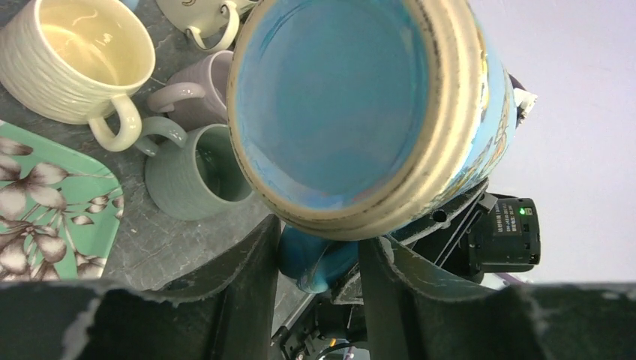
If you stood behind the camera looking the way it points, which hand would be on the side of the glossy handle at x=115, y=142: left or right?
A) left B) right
A)
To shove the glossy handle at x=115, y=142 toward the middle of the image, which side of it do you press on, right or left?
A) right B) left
B)
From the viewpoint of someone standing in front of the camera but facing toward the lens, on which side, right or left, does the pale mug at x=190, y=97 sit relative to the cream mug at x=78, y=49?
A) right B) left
B)
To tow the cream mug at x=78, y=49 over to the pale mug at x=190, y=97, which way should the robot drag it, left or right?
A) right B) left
A)
